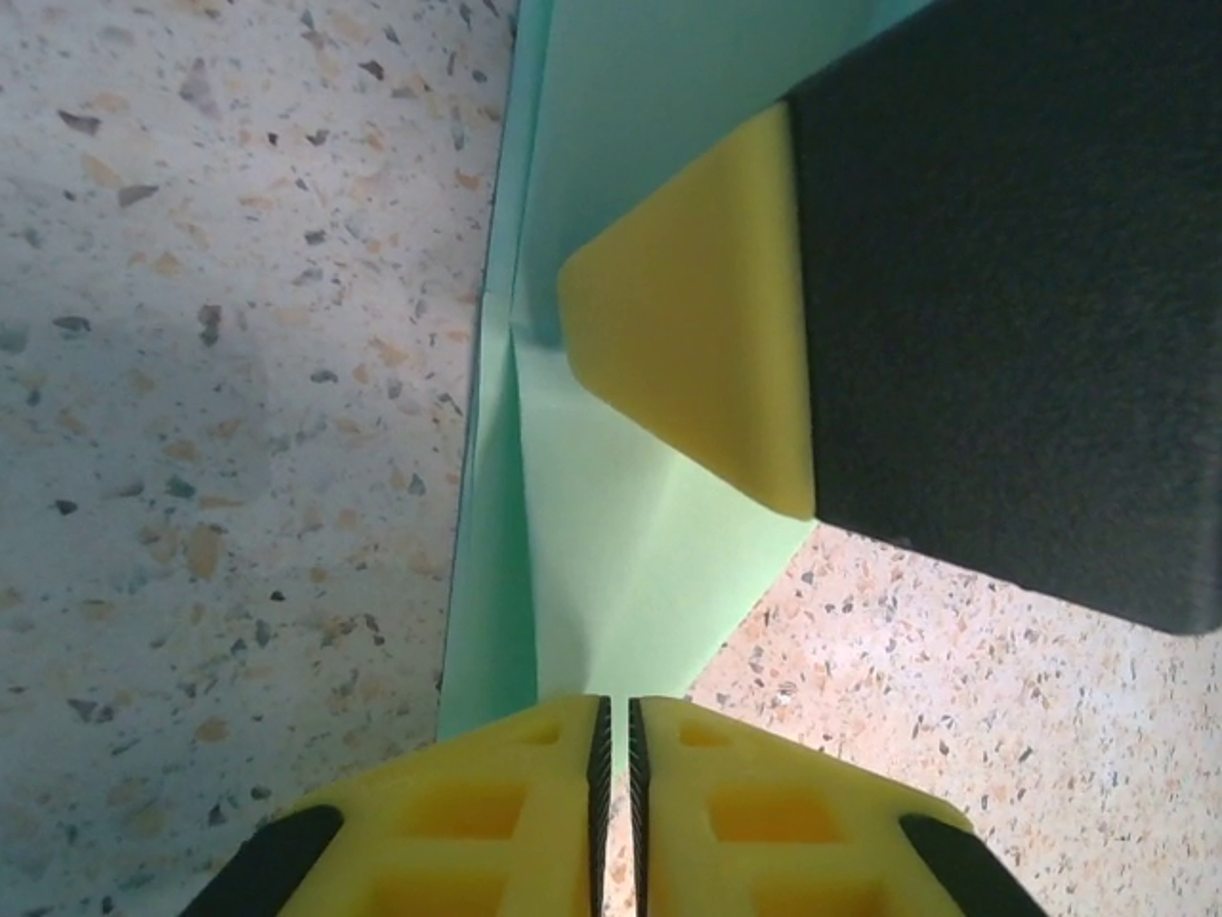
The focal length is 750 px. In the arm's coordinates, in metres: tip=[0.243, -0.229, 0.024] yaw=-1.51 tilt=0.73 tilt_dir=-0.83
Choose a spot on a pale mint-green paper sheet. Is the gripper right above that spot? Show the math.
Pale mint-green paper sheet: at (608, 562)
Spot straight below the gripper: (561, 694)
Offset right in the picture ≈ 0.007 m
Offset up in the picture ≈ 0.019 m
Picture right, in the arm's axes = (cos(yaw), sin(yaw)) = (cos(-1.51), sin(-1.51)) = (0.061, -0.998)
Picture up, in the arm's axes = (-sin(yaw), cos(yaw)) = (0.998, 0.061)
Move = offset right × picture right + offset up × picture up = 0.007 × (0.061, -0.998) + 0.019 × (0.998, 0.061) = (0.019, -0.006) m
Goal = tip + move = (0.243, -0.229) + (0.019, -0.006) = (0.262, -0.235) m
Distance to move = √(0.019² + (-0.006)²) = 0.01992 m
Lined up (within 0.02 m)? 0.01992 < 0.02, so yes
